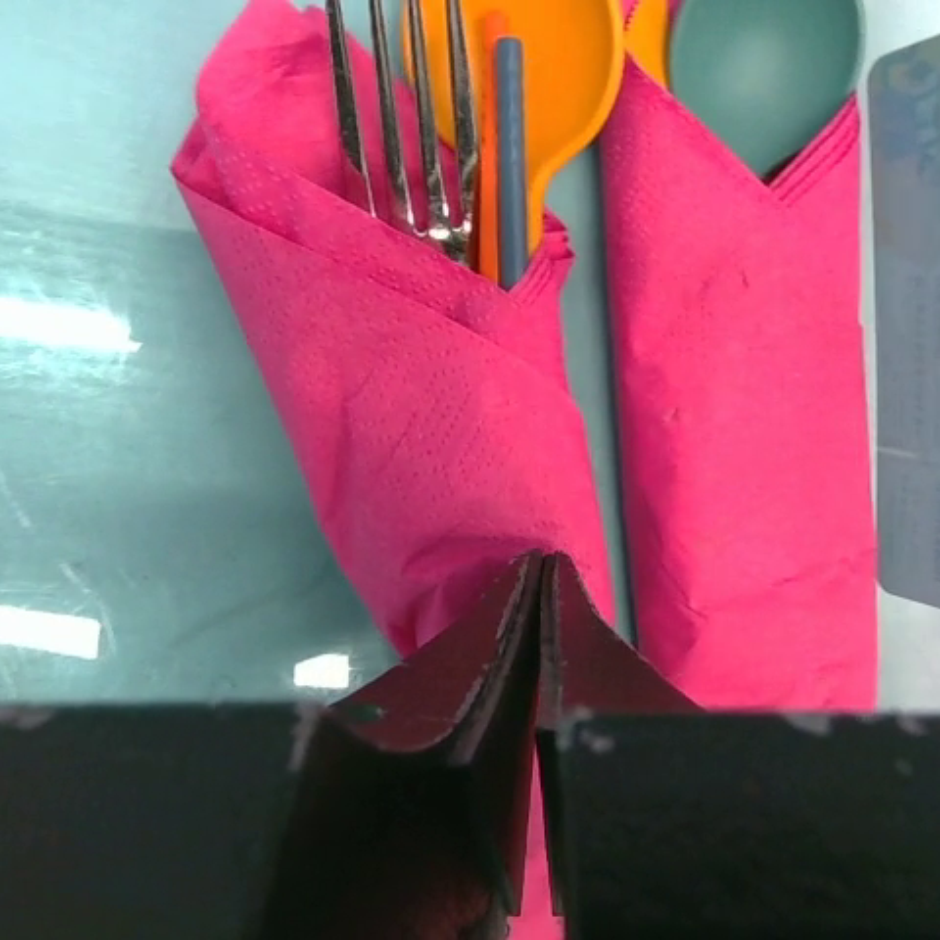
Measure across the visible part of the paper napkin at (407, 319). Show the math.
Physical size ≈ 6.8 cm
Opposite edges: (265, 379), (572, 251)
Apparent size = sqrt((572 - 265)^2 + (379 - 251)^2) = 333 px
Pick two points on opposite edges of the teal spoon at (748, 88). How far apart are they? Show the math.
Physical size ≈ 3.9 cm
Opposite edges: (672, 88), (852, 88)
Apparent size = 852 - 672 = 180 px
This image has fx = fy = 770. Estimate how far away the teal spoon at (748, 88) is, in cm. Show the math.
Distance from the camera = focal length * physical size / apparent size = 770 * 3.9 / 180 = 16.7 cm
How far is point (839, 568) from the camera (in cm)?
18.3
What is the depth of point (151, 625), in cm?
15.5
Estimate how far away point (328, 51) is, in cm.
13.7
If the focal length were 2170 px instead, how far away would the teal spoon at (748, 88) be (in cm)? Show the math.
Distance from the camera = focal length * physical size / apparent size = 2170 * 3.9 / 180 = 47.0 cm
